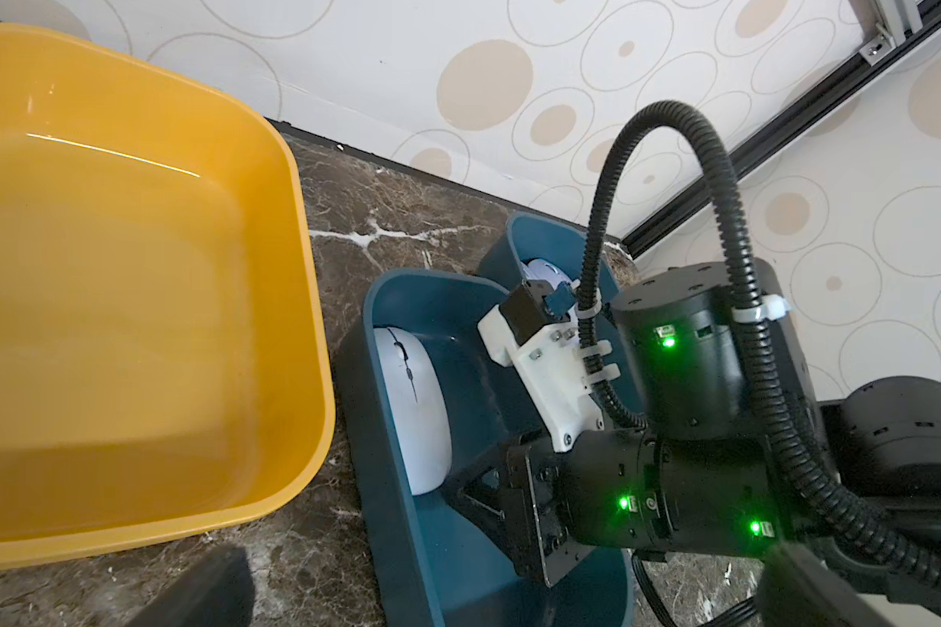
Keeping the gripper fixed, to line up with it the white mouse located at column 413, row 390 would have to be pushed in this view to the right.
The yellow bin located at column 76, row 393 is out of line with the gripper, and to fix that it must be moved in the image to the right.
